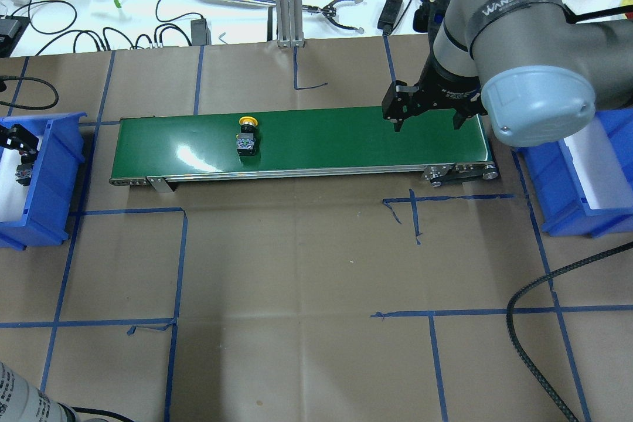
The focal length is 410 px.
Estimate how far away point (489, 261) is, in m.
0.809
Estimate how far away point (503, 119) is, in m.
0.341
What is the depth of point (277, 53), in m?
1.063
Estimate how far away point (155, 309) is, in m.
0.805
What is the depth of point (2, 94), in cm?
106.7
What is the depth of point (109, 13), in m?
1.288
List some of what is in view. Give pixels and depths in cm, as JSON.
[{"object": "black power adapter", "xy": [201, 33], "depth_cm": 120.9}, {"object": "aluminium frame post", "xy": [290, 35], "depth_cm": 103.8}]
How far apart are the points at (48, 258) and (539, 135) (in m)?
0.903
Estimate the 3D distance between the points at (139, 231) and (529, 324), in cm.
79.3
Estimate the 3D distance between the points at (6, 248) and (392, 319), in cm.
81.3
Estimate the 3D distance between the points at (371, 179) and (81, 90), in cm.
76.5
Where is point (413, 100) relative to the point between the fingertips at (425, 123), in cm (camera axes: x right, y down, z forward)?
-4.1, -1.7, -7.2
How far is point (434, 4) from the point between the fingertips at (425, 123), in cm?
18.3
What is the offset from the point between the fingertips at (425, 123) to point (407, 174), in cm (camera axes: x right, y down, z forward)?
4.4, 5.7, 25.0
